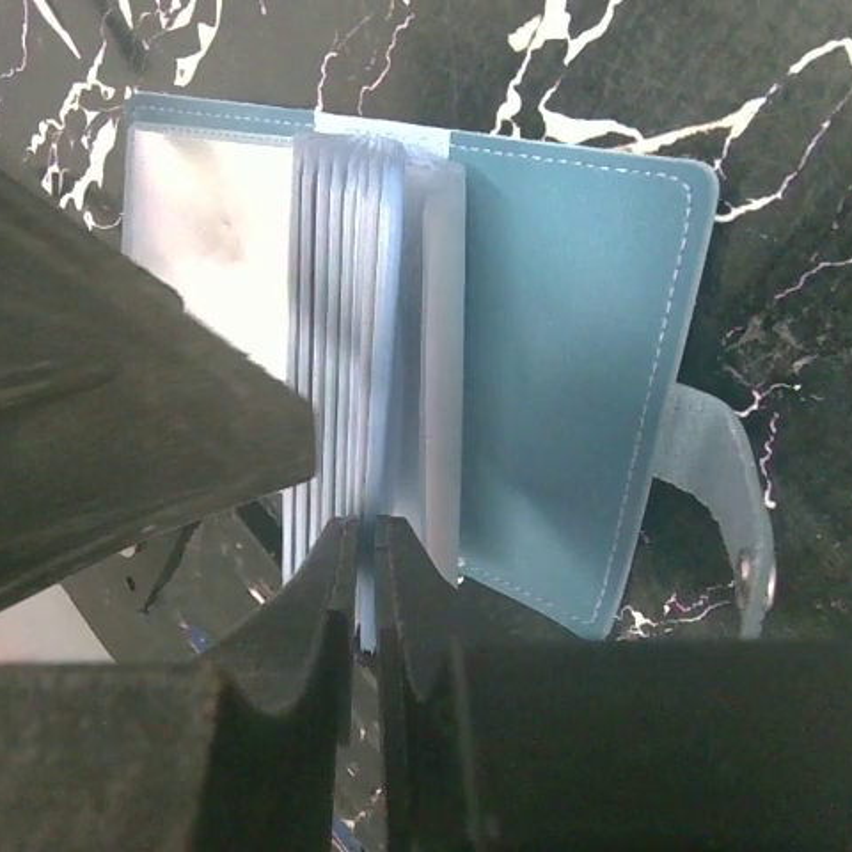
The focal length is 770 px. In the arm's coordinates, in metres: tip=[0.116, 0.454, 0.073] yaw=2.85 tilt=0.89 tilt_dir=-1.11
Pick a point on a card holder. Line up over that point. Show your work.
Card holder: at (583, 217)
Spot straight below the gripper: (474, 463)
Offset right in the picture ≈ 0.025 m
Offset up in the picture ≈ 0.057 m
Picture right, in the arm's axes = (cos(yaw), sin(yaw)) = (cos(2.85), sin(2.85)) = (-0.958, 0.287)
Picture up, in the arm's axes = (-sin(yaw), cos(yaw)) = (-0.287, -0.958)
Move = offset right · picture right + offset up · picture up = 0.025 · (-0.958, 0.287) + 0.057 · (-0.287, -0.958) = (-0.040, -0.047) m
New position = tip + move = (0.116, 0.454) + (-0.040, -0.047) = (0.076, 0.407) m
Length of the move = √((-0.040)² + (-0.047)²) = 0.062 m
Already lined up (within 0.02 m)? 0.062 ≥ 0.02, so no
